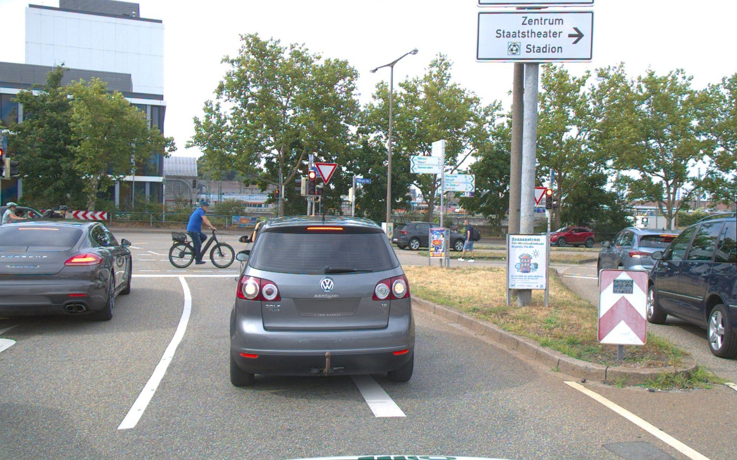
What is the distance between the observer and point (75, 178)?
40697mm

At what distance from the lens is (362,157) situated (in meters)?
46.4

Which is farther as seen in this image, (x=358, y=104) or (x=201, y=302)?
(x=358, y=104)

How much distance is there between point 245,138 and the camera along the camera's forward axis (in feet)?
143

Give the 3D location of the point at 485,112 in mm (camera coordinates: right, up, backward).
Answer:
(8831, 8640, -49307)

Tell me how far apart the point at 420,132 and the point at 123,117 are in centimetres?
1991

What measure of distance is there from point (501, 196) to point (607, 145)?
9.24m

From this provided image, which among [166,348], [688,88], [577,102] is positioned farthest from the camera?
[688,88]

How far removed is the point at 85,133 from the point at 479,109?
27.1 m

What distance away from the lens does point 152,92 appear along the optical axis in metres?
72.6

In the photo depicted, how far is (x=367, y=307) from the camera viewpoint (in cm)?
537

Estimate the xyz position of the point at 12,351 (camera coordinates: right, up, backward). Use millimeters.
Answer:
(-4096, -1350, -7009)

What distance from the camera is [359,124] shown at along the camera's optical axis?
44333 millimetres

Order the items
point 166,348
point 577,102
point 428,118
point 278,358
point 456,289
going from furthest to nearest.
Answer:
1. point 577,102
2. point 428,118
3. point 456,289
4. point 166,348
5. point 278,358

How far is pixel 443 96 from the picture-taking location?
1880 inches

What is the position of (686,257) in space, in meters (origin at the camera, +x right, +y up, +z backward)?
(4.60, -0.43, -9.14)

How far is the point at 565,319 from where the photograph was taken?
8.51 meters

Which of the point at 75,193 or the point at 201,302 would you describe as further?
the point at 75,193

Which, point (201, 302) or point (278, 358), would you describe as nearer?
point (278, 358)

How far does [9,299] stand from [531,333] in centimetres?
665

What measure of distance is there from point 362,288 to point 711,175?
6060 centimetres

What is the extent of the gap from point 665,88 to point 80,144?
4662cm

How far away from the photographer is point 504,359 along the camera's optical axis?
22.9ft
